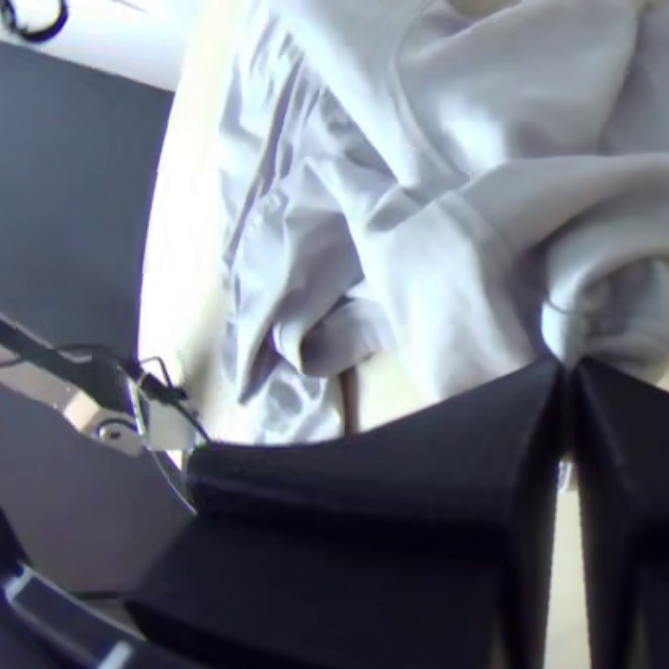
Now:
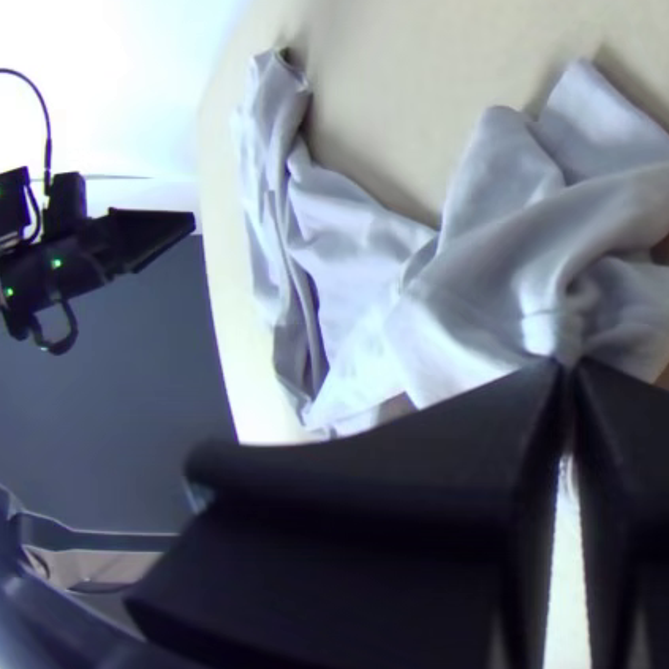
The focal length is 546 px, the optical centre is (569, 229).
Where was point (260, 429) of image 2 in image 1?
[167, 281]
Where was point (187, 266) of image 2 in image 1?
[146, 114]
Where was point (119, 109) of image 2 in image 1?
out of view
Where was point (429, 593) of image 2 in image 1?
on the gripper
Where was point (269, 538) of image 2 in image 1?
on the gripper
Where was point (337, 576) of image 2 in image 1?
on the gripper
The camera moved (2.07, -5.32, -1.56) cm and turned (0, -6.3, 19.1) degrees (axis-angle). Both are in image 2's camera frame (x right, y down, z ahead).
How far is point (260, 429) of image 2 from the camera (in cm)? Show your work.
In image 1: (167, 281)
Lens distortion: too large to triangulate
Depth ≈ 61.2 cm
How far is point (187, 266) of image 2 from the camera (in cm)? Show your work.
In image 1: (146, 114)
Lens distortion: too large to triangulate
Depth ≈ 148.3 cm
